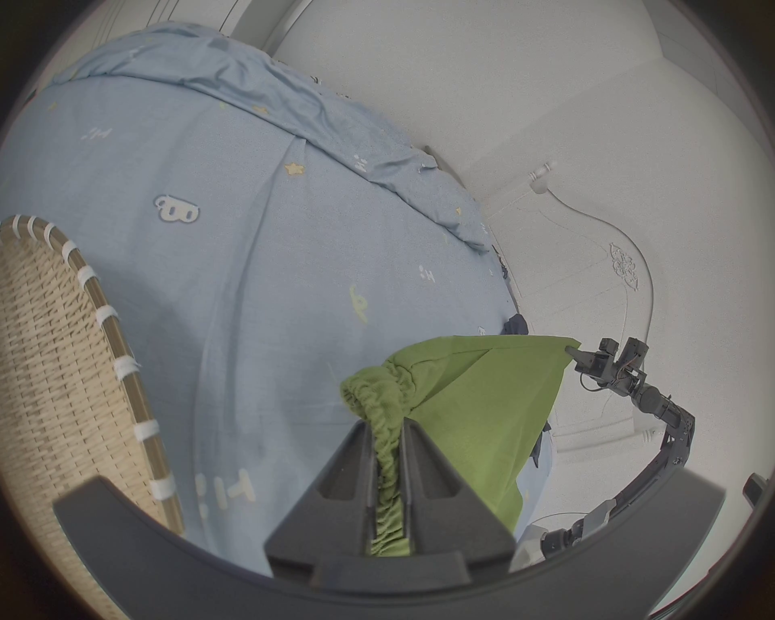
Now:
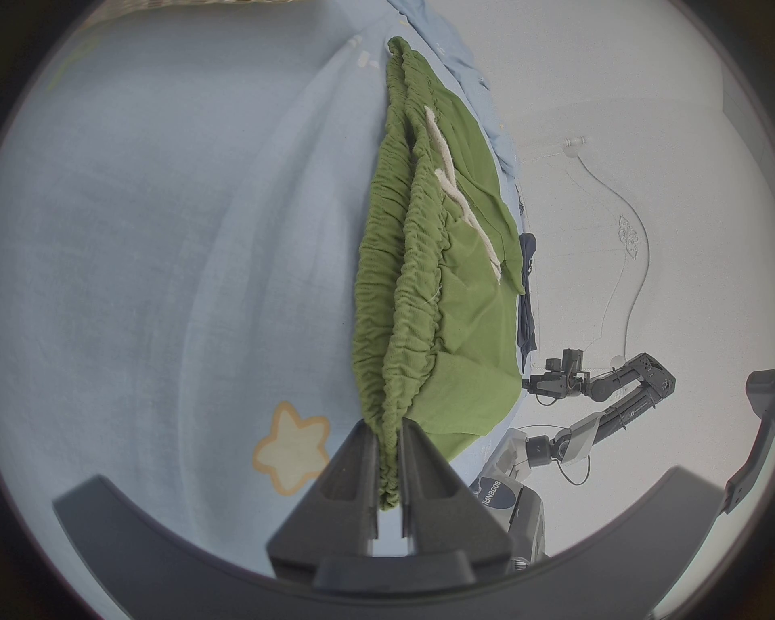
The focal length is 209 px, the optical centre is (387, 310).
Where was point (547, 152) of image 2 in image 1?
[516, 195]
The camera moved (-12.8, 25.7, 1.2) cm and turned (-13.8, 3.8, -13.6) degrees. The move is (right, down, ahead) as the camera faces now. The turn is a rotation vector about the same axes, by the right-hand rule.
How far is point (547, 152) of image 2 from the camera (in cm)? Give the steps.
Same point in image 1: (516, 195)
Lens distortion: too large to triangulate
Estimated depth ≈ 88.4 cm
